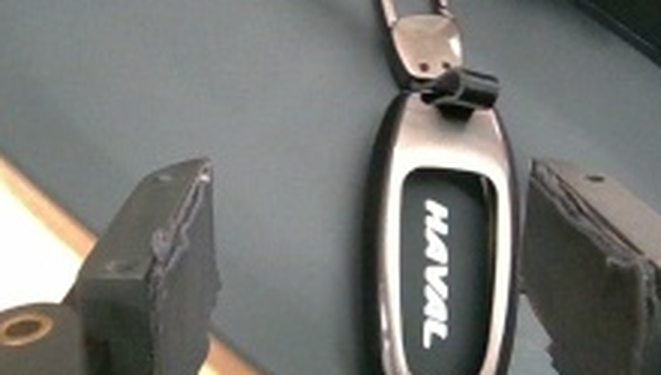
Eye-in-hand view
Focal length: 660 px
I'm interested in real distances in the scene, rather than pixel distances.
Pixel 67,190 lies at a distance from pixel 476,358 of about 11.5 cm.
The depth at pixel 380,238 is 16.9 cm.
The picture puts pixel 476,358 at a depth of 16.3 cm.
